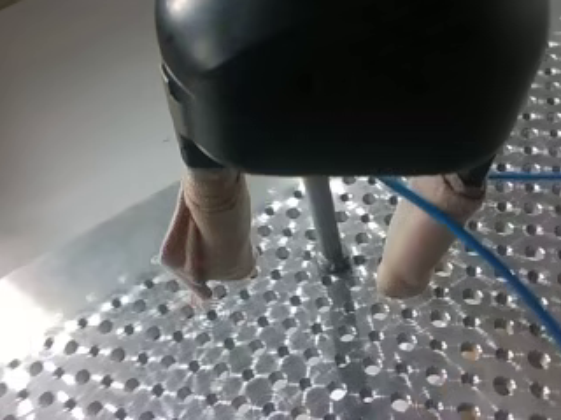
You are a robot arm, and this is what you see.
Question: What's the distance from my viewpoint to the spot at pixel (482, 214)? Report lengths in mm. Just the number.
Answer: 282

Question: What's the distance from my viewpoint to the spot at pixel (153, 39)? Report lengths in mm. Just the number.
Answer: 1757

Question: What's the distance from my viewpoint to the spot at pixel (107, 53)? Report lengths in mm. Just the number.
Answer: 1748

